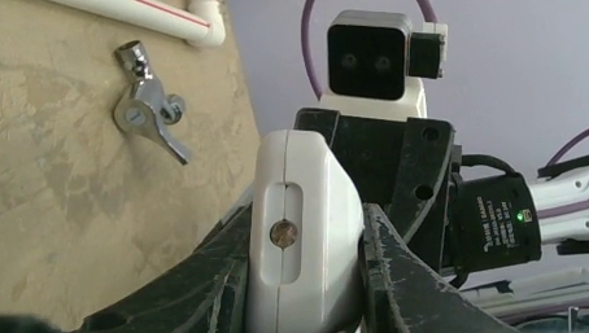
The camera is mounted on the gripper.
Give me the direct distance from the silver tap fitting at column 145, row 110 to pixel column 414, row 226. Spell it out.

twenty-five centimetres

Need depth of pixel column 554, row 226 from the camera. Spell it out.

forty-four centimetres

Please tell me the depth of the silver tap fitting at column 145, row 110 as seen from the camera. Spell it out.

forty-one centimetres

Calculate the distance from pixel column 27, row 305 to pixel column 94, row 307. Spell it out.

six centimetres

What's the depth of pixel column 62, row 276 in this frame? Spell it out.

thirty-three centimetres

